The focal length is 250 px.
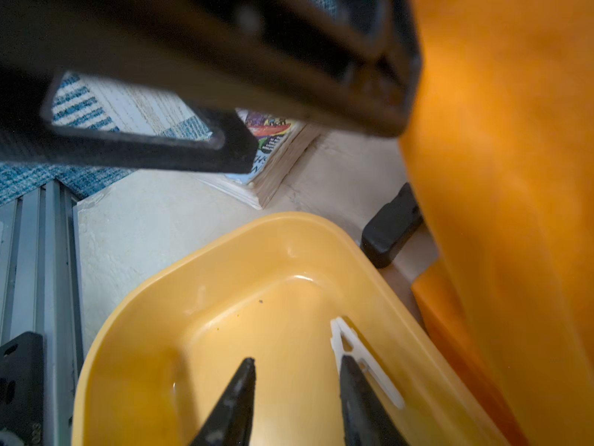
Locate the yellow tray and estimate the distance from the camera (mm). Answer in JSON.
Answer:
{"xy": [214, 247], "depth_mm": 172}

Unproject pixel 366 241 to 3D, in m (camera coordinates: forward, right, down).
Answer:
(0.197, 0.054, 0.014)

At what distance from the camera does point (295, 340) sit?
184mm

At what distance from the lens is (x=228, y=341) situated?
7.52 inches

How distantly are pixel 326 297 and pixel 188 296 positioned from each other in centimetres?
10.4

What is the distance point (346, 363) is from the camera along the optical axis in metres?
0.083

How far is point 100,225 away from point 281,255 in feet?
0.779

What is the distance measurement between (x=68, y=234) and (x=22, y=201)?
11.3 cm

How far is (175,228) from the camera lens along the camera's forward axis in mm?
272

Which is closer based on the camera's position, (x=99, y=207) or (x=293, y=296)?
(x=293, y=296)

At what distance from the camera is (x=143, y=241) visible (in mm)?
269

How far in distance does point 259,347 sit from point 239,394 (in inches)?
4.85

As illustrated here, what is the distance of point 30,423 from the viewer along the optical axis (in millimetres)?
177

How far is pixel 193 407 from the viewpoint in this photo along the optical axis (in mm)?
174

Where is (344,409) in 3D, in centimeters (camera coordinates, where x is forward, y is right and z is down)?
(8.4, 1.6, 5.8)

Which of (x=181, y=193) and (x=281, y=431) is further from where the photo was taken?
(x=181, y=193)

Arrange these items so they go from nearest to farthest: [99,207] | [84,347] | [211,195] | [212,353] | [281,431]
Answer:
1. [281,431]
2. [212,353]
3. [84,347]
4. [211,195]
5. [99,207]

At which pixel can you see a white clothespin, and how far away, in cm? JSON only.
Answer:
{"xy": [385, 381], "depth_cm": 15.5}

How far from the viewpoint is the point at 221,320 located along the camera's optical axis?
0.200m
